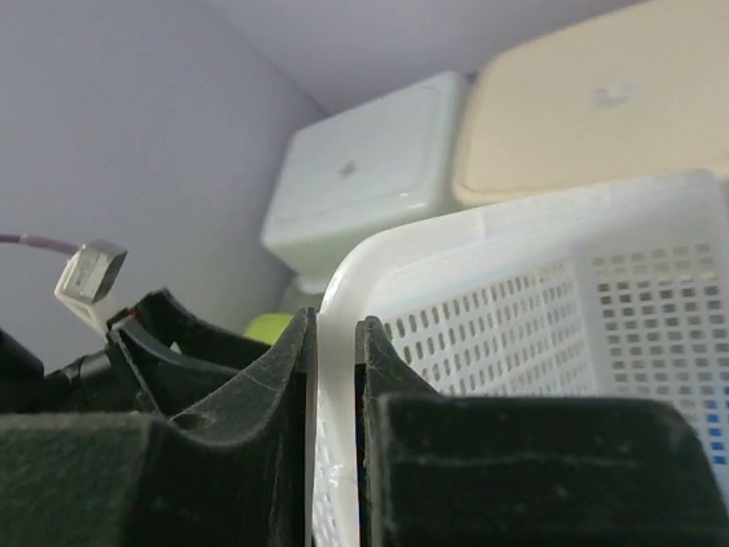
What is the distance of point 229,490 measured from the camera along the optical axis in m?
0.031

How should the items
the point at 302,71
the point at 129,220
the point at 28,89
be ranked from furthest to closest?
the point at 302,71 > the point at 129,220 > the point at 28,89

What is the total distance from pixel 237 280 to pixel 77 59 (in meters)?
0.448

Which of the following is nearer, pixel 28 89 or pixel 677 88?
pixel 677 88

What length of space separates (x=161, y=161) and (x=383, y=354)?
0.863 meters

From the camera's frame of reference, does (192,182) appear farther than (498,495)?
Yes

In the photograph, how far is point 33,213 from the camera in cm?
74.8

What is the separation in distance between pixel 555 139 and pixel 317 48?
52.8cm

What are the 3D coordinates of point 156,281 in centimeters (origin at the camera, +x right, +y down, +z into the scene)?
(-35.4, 1.3, 88.8)

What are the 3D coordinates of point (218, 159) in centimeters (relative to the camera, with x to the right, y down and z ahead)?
(-26.5, -20.8, 94.4)

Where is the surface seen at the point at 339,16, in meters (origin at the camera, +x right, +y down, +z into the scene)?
(-0.039, -0.409, 0.816)

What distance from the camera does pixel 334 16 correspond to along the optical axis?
2.690ft

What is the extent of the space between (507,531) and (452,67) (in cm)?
87.4

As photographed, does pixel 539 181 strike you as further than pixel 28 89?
No

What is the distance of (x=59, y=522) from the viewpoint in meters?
0.030

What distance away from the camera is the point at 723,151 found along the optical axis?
431mm

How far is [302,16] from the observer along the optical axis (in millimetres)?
848

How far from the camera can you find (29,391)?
1.209ft

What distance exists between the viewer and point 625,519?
0.031 metres

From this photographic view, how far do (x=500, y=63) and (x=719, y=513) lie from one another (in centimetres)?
69.5

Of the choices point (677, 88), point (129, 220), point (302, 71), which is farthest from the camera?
point (302, 71)

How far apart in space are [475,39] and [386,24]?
0.466 ft

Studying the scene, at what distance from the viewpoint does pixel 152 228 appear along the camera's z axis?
2.861ft
